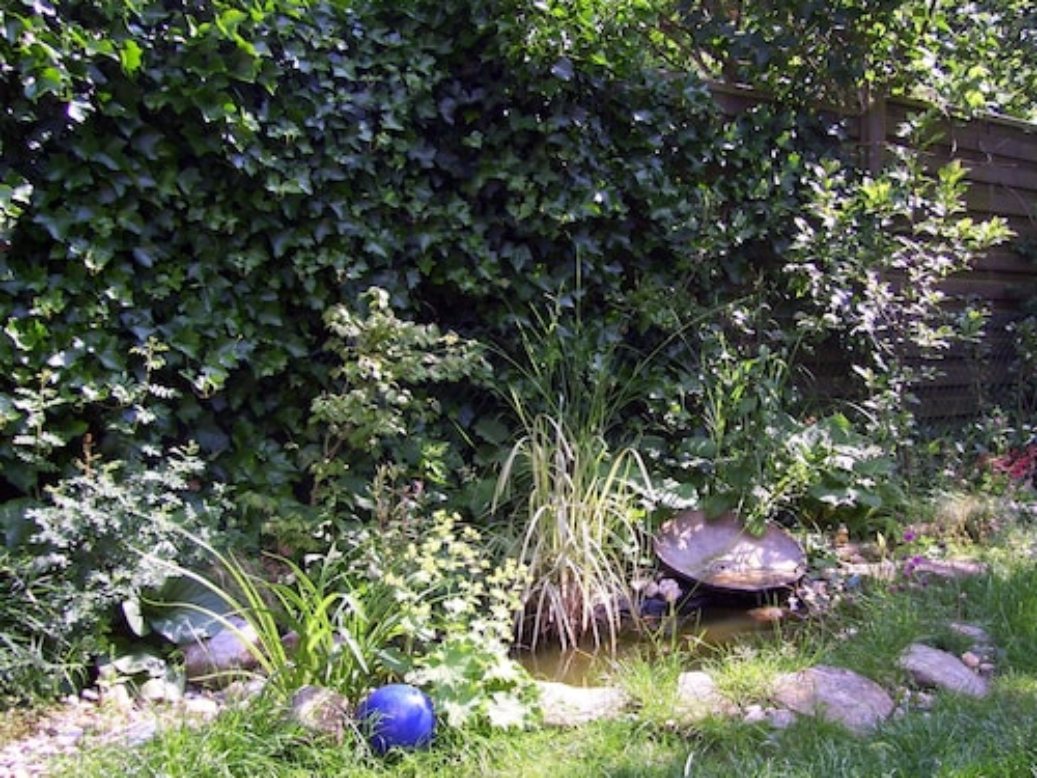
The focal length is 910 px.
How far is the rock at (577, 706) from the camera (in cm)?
235.9
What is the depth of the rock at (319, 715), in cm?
209.2
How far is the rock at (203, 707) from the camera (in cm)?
225.8
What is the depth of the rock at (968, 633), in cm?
277.0
